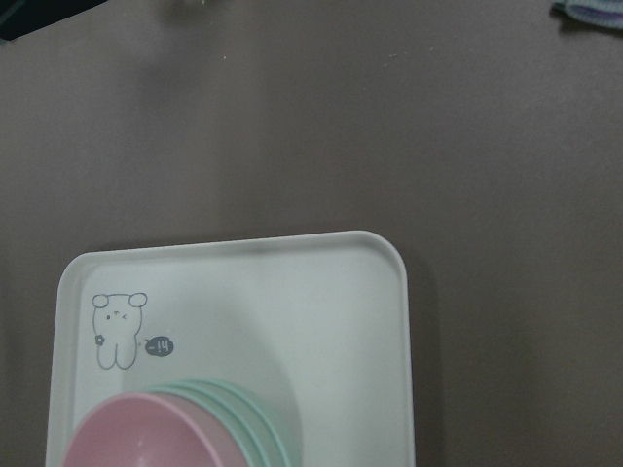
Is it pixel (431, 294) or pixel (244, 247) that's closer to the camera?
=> Pixel (431, 294).
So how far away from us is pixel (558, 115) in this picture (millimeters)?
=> About 285 mm.
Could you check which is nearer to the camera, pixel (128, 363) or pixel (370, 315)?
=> Pixel (370, 315).
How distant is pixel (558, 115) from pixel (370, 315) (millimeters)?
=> About 177 mm.
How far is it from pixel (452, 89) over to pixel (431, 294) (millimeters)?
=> About 142 mm.
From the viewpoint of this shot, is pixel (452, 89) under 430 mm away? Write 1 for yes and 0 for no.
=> 1
